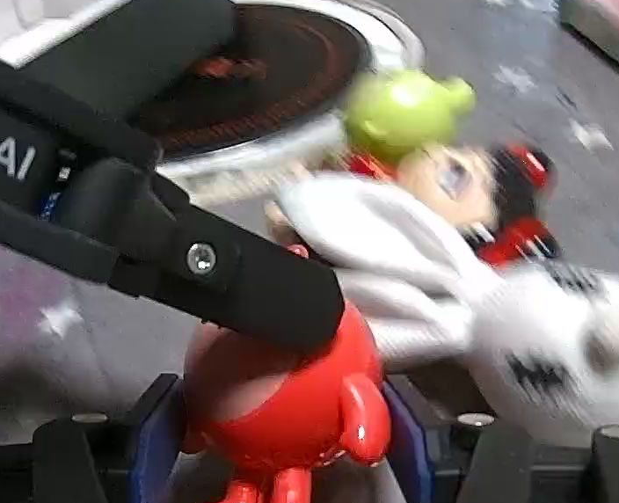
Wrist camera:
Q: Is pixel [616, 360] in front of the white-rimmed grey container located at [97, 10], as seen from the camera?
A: yes
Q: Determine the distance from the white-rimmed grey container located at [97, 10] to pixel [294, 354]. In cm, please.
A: 25.8 cm
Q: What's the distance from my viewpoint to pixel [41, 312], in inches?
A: 9.8 in
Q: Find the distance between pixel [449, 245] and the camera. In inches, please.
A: 7.6 in
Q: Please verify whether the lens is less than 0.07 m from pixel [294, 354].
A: no
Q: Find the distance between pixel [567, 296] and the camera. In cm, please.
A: 16.9 cm
